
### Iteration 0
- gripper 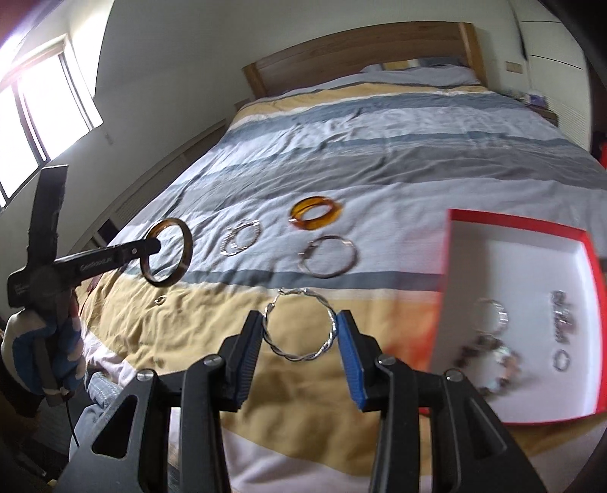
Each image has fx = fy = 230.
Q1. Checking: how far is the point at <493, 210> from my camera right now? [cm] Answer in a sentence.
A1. The range from the camera to the point at <493, 210> is 22.7 cm.

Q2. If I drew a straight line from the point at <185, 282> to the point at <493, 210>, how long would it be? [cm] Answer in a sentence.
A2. As the crow flies, the point at <185, 282> to the point at <493, 210> is 47.6 cm.

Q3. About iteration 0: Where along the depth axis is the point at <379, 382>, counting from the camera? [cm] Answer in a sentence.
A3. The distance from the camera to the point at <379, 382> is 6.9 cm.


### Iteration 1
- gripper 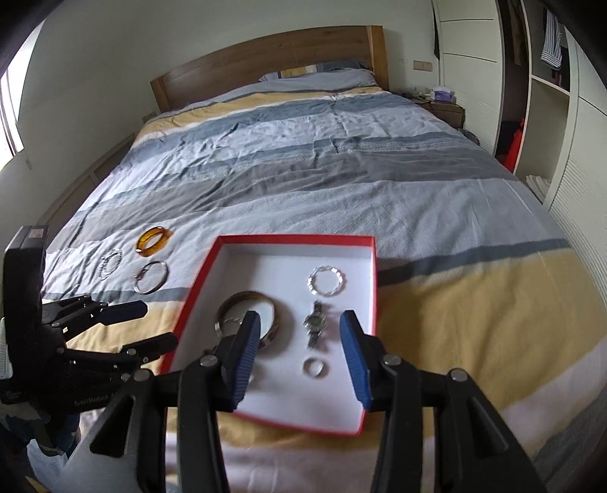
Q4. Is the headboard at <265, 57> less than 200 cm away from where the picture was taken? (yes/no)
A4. yes

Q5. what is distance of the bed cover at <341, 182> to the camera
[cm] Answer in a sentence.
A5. Along the camera's viewing axis, the bed cover at <341, 182> is 40.0 cm out.


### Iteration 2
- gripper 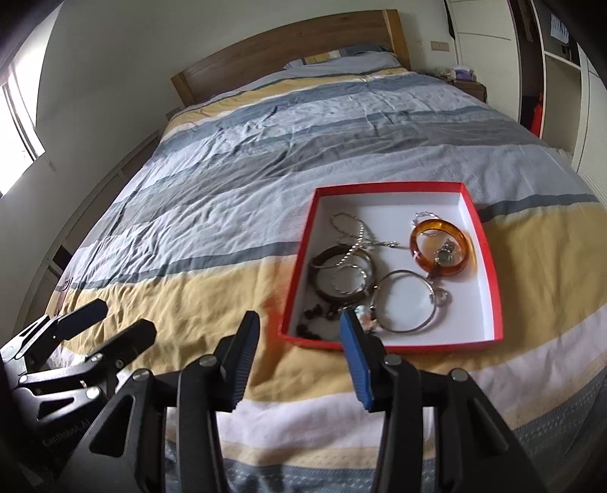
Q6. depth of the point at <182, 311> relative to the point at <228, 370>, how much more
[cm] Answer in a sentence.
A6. How much farther the point at <182, 311> is than the point at <228, 370> from the camera: 21.3 cm.

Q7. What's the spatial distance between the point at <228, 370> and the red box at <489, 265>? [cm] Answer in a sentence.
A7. The estimated distance from the red box at <489, 265> to the point at <228, 370> is 23.6 cm.

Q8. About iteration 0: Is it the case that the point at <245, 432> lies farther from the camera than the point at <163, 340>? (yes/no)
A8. no

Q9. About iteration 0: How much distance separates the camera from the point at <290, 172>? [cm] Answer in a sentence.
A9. The distance from the camera to the point at <290, 172> comes out to 49.8 cm.

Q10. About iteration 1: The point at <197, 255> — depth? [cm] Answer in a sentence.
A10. The distance from the camera to the point at <197, 255> is 34.5 cm.

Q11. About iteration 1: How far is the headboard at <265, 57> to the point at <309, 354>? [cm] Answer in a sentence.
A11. Measured point to point, the headboard at <265, 57> and the point at <309, 354> are 183.6 cm apart.

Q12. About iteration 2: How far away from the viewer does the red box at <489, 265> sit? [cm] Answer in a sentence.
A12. The red box at <489, 265> lies at roughly 17.3 cm from the camera.

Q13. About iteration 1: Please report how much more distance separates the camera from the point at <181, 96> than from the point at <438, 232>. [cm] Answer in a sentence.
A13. With the point at <438, 232> set to zero depth, the point at <181, 96> sits at 110.8 cm.

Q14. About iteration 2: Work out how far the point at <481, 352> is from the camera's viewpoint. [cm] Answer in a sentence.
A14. The point at <481, 352> sits 15.0 cm from the camera.

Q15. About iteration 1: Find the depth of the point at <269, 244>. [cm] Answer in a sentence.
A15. Relative to the camera, the point at <269, 244> sits at a depth of 29.7 cm.

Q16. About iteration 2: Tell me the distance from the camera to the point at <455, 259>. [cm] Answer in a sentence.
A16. The range from the camera to the point at <455, 259> is 21.9 cm.

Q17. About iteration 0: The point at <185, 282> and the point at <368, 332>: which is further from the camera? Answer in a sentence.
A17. Checking the point at <185, 282> against the point at <368, 332>, the farther from the camera turns out to be the point at <185, 282>.

